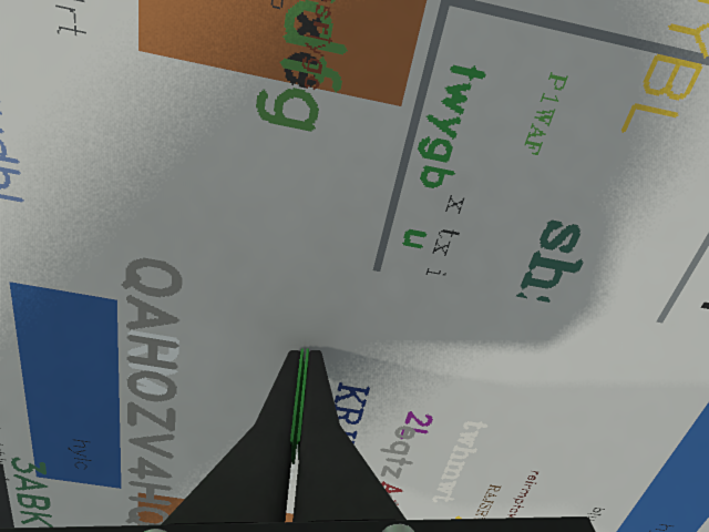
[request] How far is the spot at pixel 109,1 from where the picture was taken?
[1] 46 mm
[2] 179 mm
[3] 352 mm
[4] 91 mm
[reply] 4
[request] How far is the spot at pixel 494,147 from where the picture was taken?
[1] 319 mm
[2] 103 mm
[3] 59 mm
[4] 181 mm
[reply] 2
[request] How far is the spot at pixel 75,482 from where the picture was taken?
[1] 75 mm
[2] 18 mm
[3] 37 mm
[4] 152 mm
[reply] 4
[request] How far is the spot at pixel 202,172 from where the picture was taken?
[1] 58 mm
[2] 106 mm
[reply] 2
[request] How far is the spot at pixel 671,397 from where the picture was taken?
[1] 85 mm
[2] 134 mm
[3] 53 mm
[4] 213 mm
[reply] 2
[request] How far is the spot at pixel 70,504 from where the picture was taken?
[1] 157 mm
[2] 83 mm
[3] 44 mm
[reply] 1
